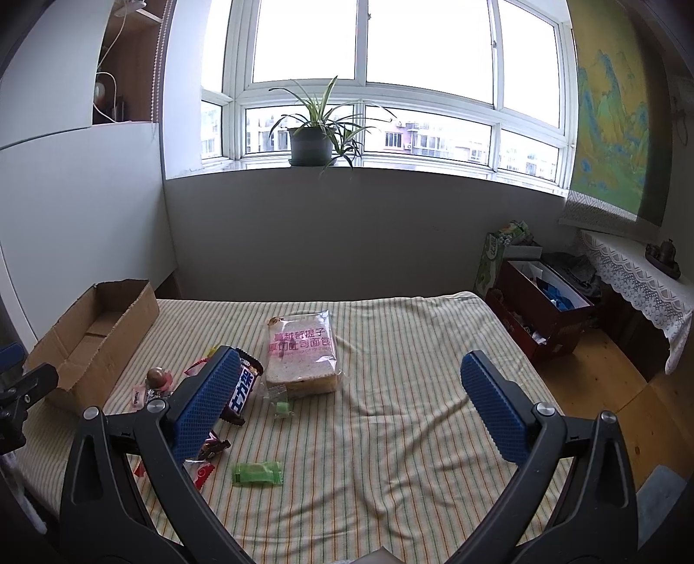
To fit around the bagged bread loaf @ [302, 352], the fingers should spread 0.079 m.
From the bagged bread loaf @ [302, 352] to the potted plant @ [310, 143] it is 0.605 m.
